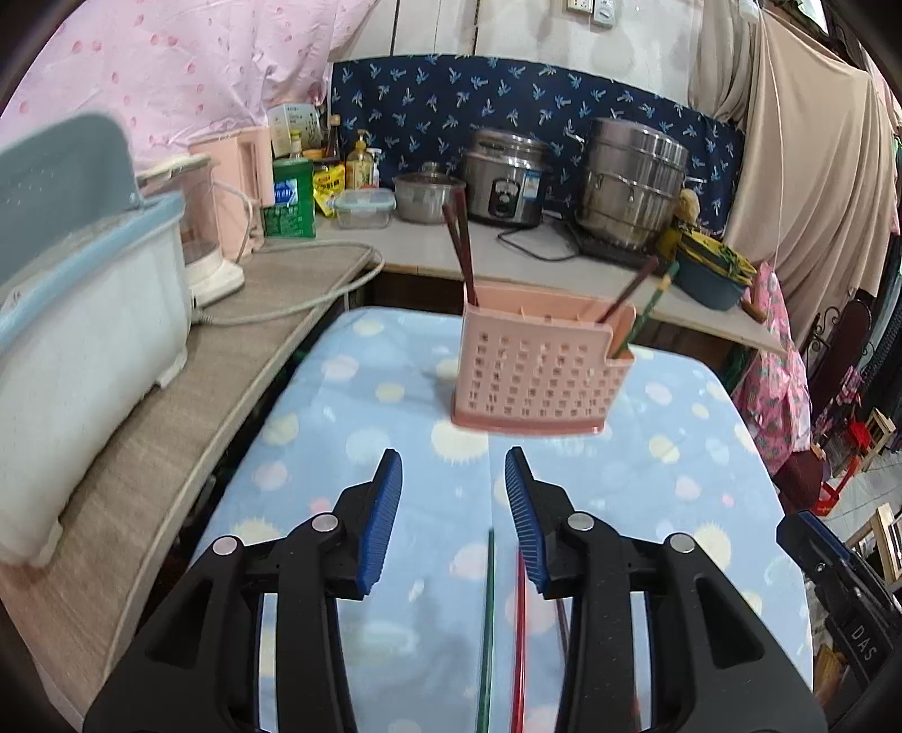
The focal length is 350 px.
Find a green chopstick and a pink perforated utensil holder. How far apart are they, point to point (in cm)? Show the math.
Green chopstick: at (671, 270), depth ≈ 32.0 cm
Pink perforated utensil holder: at (536, 365), depth ≈ 31.8 cm
Gap in the image plane ≈ 19.5 cm
Depth gap = 32.0 - 31.8 = 0.2 cm
Distance = √(gap in the image plane² + depth gap²) = √(19.5² + 0.2²) = 19.5 cm
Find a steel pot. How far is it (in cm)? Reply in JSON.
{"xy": [421, 194], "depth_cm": 76.8}
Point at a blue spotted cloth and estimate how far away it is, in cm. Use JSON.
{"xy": [421, 107], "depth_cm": 89.3}
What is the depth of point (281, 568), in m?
0.057
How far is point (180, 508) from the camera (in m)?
0.194
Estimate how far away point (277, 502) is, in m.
0.275
